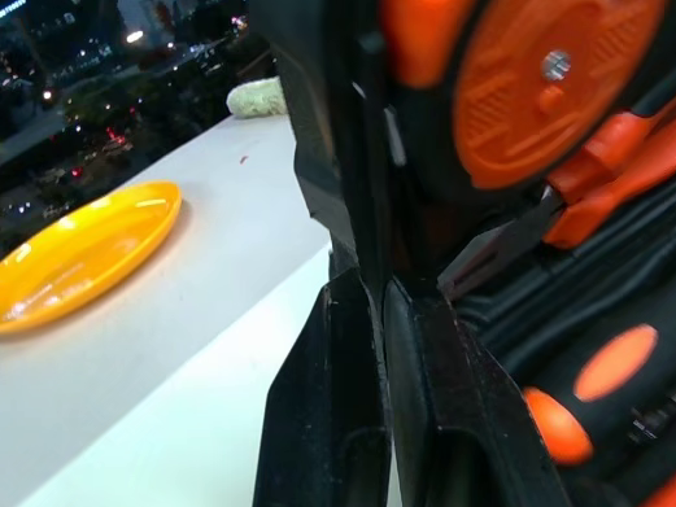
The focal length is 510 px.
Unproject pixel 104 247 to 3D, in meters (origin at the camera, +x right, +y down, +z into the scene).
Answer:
(-0.199, -0.006, 0.430)

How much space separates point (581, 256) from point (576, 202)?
0.067 feet

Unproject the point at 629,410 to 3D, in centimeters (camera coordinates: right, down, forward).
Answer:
(6.9, 3.7, 11.9)

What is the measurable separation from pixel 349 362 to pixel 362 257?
0.078 ft

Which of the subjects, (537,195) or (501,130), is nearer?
(501,130)

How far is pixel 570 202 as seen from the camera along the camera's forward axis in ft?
0.425

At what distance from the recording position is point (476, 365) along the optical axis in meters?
0.068

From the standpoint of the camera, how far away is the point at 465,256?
4.50 inches

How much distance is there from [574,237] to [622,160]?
0.092ft

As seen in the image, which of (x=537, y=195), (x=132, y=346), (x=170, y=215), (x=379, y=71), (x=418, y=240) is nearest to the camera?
(x=379, y=71)

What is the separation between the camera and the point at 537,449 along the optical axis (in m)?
0.060

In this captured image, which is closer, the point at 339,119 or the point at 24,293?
the point at 339,119

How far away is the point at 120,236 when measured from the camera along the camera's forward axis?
1.426ft

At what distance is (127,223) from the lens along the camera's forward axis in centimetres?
44.9

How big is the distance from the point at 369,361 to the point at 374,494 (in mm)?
16

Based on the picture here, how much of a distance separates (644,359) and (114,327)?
0.290 m

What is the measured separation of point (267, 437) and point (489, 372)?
30 mm

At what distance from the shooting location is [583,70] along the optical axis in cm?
7.9

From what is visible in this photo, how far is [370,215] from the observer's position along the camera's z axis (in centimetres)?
8.1

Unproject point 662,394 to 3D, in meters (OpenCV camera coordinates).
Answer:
(0.078, 0.034, 0.122)

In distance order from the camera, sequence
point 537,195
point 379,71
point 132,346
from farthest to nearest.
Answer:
point 132,346, point 537,195, point 379,71

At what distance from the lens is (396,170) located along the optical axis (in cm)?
7.9

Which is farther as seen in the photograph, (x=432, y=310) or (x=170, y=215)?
(x=170, y=215)
